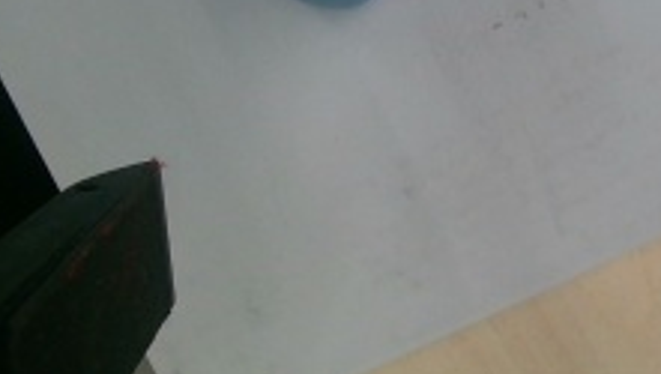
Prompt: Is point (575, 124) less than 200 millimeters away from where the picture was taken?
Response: nope

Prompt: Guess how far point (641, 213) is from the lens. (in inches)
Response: It's 11.1 inches away.

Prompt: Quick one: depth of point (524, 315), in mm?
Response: Close to 292 millimeters.

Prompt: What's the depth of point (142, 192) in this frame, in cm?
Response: Looks like 8.9 centimeters.

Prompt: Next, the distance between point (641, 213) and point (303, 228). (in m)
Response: Best guess: 0.152 meters.

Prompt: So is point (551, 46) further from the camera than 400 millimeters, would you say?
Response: nope

